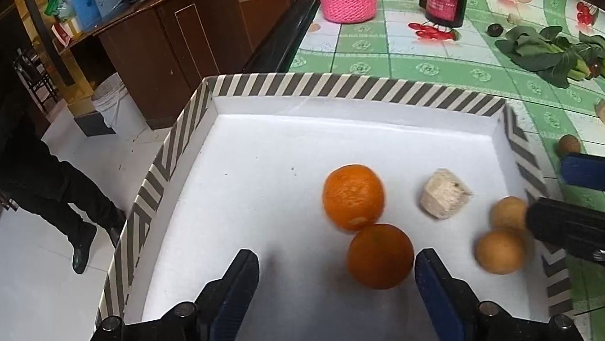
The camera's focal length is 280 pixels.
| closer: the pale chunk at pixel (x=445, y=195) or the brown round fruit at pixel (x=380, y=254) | the brown round fruit |
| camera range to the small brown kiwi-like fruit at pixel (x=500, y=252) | 12.1 centimeters |
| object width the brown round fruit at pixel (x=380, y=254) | 3.0 centimeters |
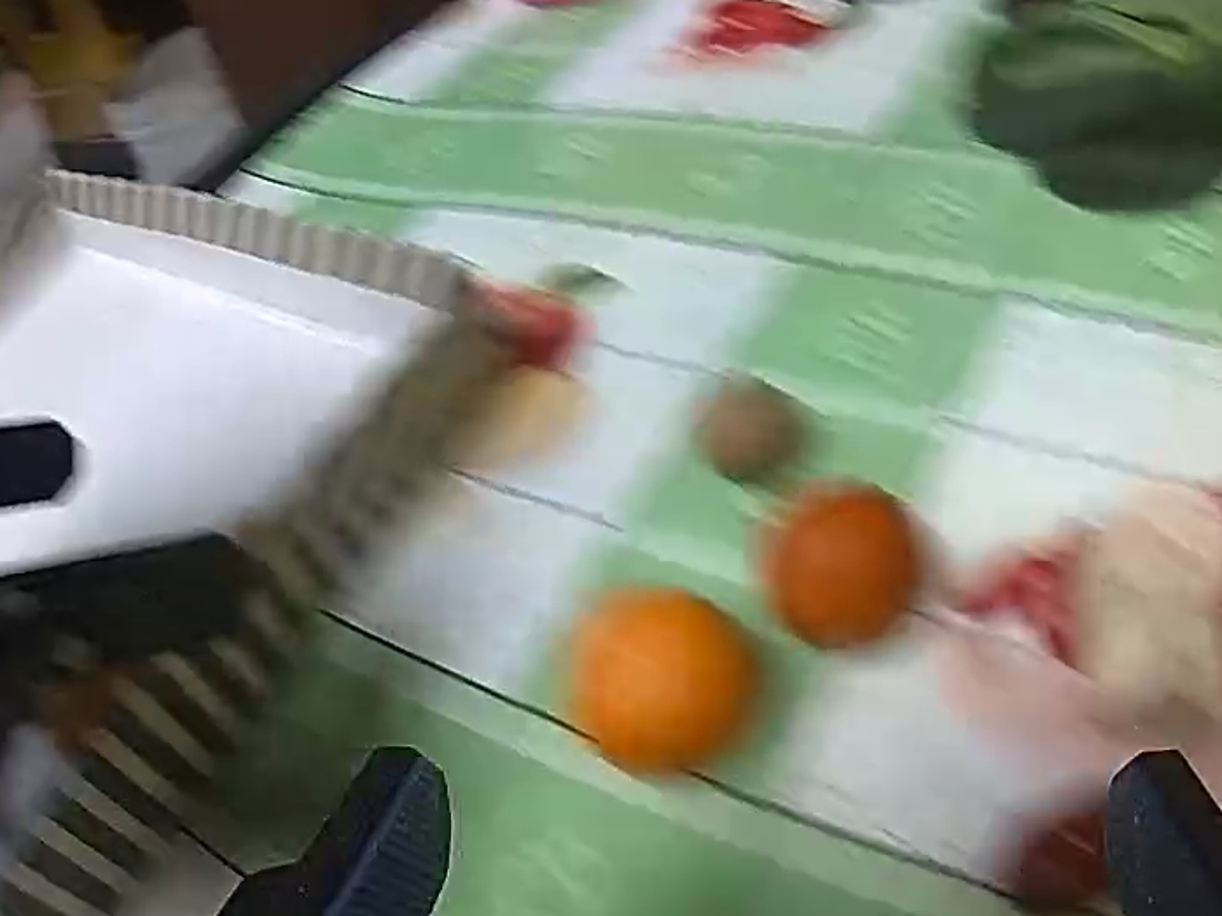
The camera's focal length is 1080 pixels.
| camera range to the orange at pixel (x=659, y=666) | 17.7 centimeters |
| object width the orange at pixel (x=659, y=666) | 3.2 centimeters |
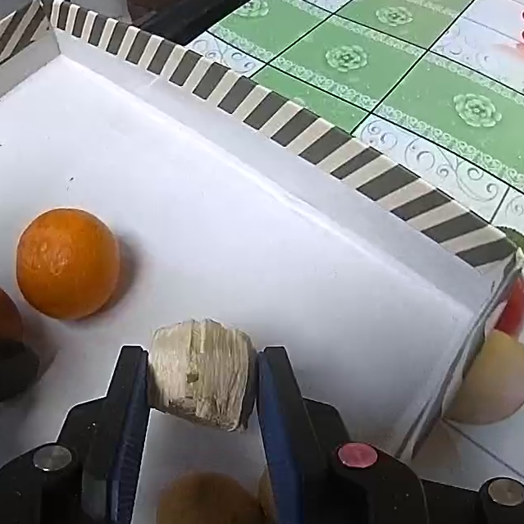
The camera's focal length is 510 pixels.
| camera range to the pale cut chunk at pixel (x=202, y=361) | 10.8 centimeters |
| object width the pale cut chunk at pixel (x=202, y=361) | 2.3 centimeters |
